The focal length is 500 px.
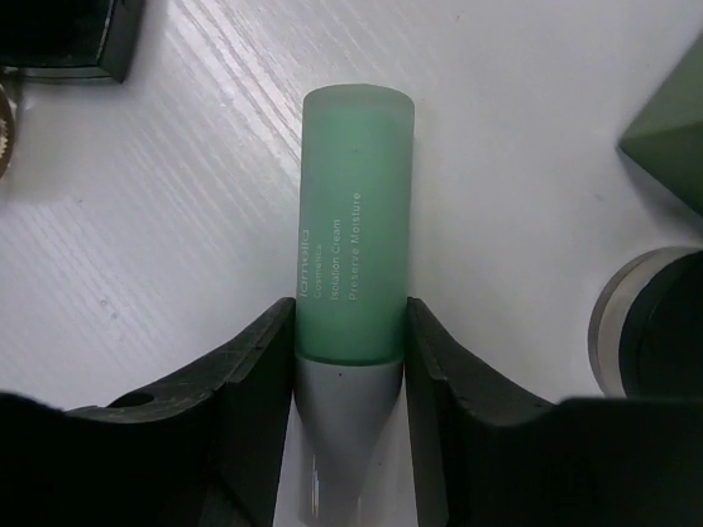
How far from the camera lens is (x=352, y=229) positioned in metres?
0.126

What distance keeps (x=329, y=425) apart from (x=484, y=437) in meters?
0.094

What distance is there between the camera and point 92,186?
0.500 ft

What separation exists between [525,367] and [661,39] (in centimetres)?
11.7

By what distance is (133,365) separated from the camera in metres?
0.157

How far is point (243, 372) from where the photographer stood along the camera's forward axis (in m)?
0.090

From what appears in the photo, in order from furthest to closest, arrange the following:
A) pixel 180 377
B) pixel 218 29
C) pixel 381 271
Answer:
pixel 218 29 > pixel 381 271 > pixel 180 377

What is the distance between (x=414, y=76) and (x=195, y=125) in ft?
0.228

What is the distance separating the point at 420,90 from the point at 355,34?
0.086 ft

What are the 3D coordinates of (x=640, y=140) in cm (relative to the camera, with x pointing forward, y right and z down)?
(14.4, 8.7, -3.7)

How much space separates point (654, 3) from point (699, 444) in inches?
6.85

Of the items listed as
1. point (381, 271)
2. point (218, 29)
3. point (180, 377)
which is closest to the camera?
point (180, 377)

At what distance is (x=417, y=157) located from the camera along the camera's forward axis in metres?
0.155

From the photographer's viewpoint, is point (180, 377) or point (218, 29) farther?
point (218, 29)

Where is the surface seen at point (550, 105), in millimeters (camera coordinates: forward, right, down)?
(156, 64, -51)

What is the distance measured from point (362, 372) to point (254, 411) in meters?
0.040

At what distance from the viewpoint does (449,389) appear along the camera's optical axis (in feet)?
0.261

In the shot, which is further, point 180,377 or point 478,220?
point 478,220

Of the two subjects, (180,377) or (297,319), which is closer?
(180,377)

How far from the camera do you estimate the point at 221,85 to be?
0.151 metres

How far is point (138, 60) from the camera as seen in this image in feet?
0.490

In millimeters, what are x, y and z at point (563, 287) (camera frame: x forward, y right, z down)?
(161, 70, 8)

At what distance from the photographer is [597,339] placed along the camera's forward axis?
0.515ft
